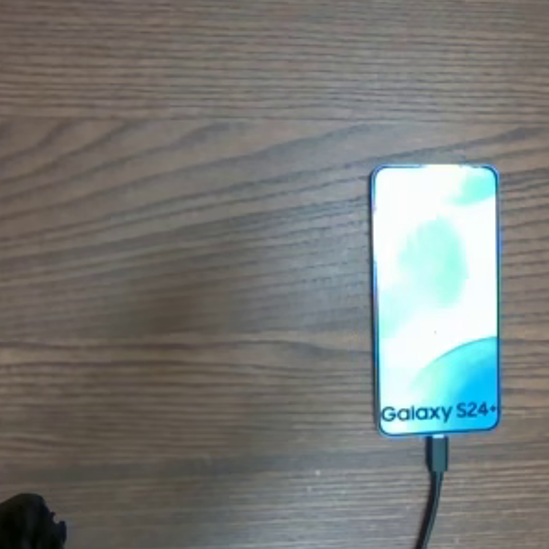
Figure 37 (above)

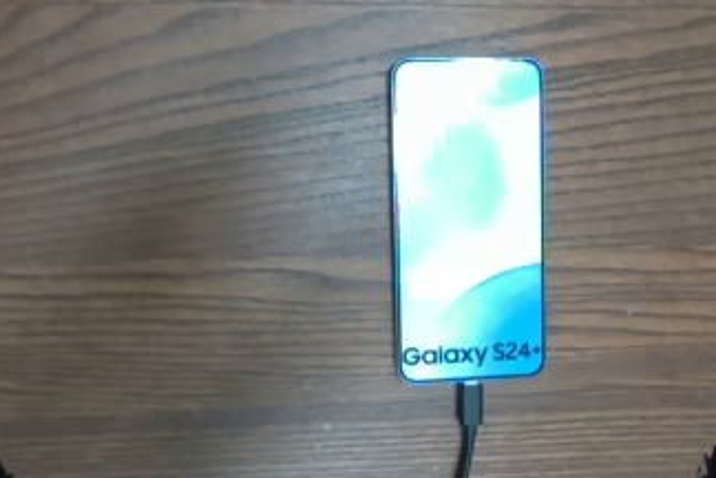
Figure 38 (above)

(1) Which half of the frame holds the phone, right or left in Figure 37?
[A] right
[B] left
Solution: A
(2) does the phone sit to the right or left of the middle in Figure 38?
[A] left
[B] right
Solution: B
